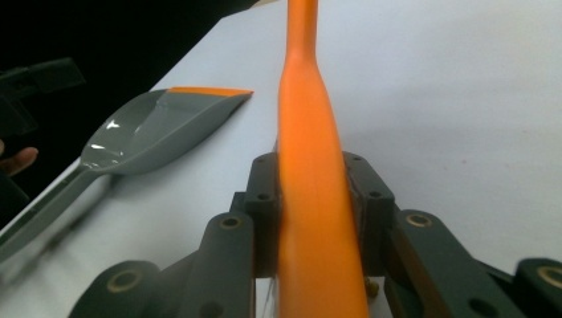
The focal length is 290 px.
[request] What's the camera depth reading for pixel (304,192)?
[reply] About 82 mm.
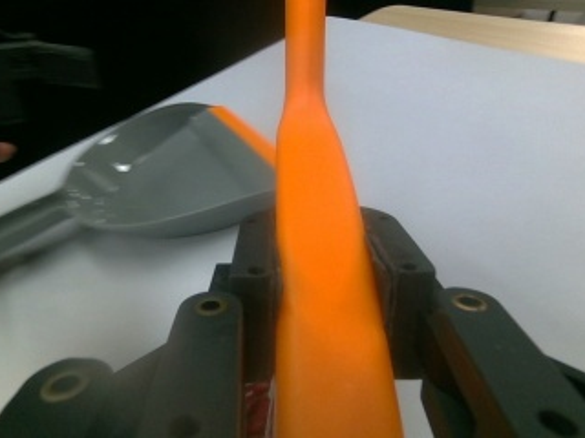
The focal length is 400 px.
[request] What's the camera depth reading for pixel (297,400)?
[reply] About 68 mm.
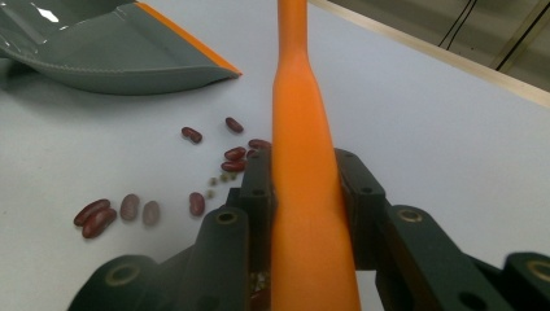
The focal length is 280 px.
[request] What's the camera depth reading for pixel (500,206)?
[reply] About 184 mm.
